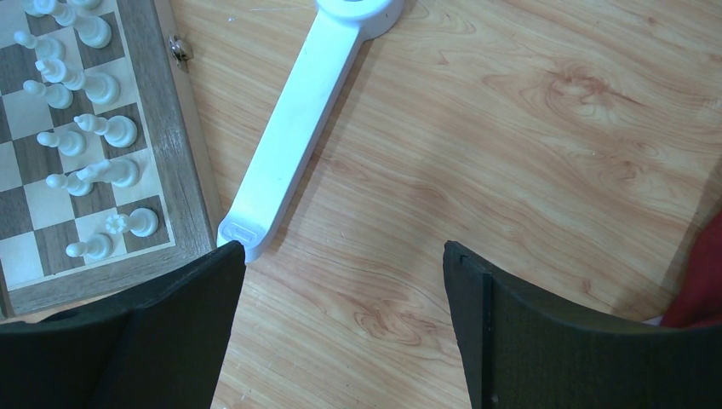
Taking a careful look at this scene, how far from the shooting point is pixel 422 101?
239 millimetres

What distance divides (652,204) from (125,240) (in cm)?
33.1

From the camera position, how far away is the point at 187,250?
228 mm

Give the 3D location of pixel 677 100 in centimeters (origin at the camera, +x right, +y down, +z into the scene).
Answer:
(19.7, -6.3, 22.3)

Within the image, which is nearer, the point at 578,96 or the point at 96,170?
the point at 96,170

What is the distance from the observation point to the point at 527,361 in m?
0.076

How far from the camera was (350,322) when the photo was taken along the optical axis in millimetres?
243

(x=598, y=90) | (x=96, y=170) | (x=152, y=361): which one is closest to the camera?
(x=152, y=361)

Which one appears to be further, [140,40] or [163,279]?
[140,40]

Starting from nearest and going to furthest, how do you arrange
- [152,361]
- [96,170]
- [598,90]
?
[152,361]
[96,170]
[598,90]

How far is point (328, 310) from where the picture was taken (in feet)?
0.802

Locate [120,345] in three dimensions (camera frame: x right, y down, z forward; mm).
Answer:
(-47, 28, 72)

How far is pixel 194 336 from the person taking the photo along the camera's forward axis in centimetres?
10.3

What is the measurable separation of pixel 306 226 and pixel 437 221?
86mm

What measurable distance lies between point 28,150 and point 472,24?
11.91 inches

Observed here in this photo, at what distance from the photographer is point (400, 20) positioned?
0.241 metres

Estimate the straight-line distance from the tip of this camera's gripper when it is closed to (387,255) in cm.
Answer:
9.6

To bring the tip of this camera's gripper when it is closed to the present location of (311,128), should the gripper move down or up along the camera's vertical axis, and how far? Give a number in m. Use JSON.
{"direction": "up", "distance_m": 0.065}

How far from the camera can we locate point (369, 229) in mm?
242

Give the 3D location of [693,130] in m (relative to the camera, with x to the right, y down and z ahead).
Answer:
(0.205, -0.044, 0.222)

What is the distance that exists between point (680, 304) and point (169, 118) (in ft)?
1.071

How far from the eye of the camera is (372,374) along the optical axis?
0.791ft

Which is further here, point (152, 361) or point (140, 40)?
point (140, 40)

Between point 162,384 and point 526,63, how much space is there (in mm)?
250

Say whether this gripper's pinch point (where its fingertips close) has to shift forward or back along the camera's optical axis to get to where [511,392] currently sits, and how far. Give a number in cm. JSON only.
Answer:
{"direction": "back", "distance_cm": 6.5}

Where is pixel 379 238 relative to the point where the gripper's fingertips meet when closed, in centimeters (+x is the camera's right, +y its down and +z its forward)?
(2.0, 0.4, 9.2)

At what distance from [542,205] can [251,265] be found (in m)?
0.195
